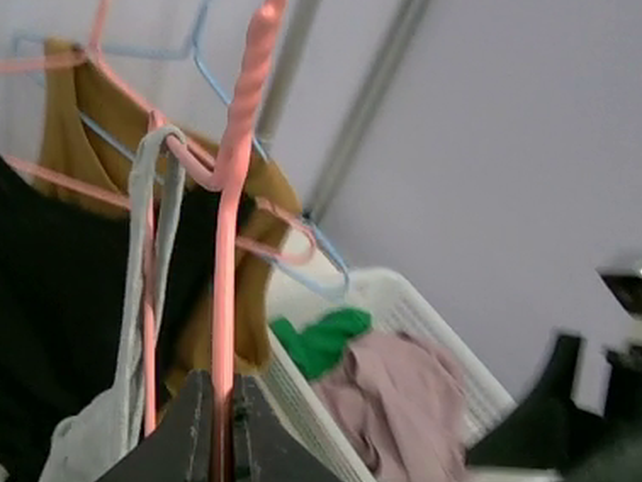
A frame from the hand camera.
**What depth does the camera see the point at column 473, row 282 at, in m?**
roughly 1.005 metres

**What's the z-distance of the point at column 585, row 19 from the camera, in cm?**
roughly 83.5 centimetres

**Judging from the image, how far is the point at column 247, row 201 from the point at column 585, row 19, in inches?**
roughly 21.0 inches

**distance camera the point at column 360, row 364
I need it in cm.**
roughly 80.6 centimetres

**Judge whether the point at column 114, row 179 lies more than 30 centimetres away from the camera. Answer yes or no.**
yes

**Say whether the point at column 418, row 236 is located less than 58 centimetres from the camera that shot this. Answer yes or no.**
no

